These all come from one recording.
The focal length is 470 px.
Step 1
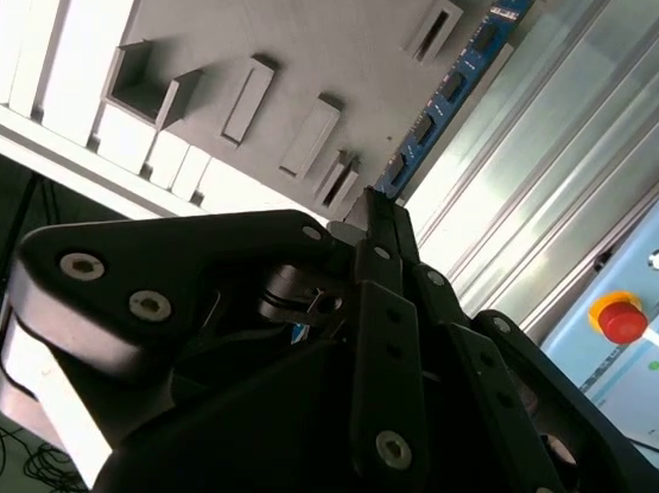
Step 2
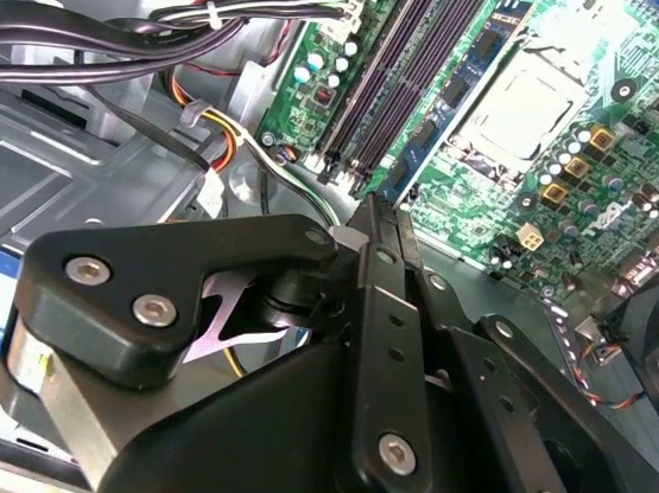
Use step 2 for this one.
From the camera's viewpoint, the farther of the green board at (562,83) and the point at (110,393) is the green board at (562,83).
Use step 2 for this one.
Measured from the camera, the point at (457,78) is 24.0 cm away.
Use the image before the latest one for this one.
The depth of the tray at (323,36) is 28.6 cm.
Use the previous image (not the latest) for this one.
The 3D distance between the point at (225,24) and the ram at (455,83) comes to 17.7 cm.
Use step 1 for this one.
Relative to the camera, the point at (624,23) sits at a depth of 27.7 cm.
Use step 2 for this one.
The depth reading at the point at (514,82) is 23.5 cm.
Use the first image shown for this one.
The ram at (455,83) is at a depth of 16.8 cm.
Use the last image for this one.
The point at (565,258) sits 29.3 cm from the camera.
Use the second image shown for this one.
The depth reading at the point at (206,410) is 6.5 cm.
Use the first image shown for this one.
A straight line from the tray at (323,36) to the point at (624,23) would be 18.1 cm long.
